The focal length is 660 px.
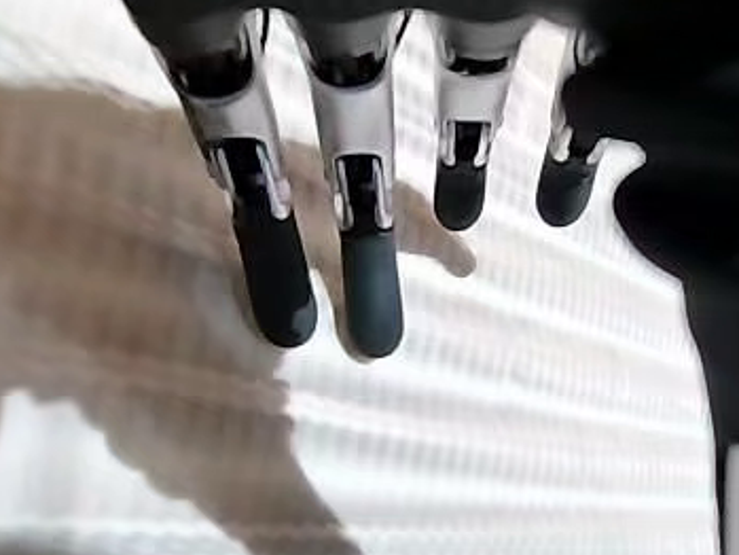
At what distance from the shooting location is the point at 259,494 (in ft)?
0.407

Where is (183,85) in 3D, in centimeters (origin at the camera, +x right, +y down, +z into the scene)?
(-2.6, -2.6, 9.9)

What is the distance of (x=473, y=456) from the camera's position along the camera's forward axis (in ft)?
0.539

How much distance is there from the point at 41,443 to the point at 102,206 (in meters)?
0.044

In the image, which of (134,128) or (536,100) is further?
(536,100)

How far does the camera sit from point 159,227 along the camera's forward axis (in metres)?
0.129

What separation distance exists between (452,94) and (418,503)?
0.287 ft

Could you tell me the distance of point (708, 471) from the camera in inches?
9.28

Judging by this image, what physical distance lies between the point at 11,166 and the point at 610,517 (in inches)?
7.03

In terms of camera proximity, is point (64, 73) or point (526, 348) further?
point (526, 348)

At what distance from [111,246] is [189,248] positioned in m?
0.015

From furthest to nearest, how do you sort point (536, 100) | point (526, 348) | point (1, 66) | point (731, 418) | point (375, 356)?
point (536, 100)
point (526, 348)
point (375, 356)
point (1, 66)
point (731, 418)

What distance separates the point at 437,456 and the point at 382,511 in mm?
23

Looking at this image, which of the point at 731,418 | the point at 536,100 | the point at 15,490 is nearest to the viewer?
the point at 731,418

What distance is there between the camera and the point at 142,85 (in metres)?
0.136

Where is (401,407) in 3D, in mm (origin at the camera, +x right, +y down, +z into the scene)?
(8, 31, 154)

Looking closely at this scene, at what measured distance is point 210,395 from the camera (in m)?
0.125

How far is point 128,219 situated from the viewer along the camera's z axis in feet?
0.412

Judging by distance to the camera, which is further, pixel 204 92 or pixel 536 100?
pixel 536 100

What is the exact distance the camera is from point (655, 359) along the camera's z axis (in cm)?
23.4

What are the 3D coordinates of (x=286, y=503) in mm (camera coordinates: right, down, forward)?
(-17, 45, 127)

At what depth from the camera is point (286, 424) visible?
13.3cm
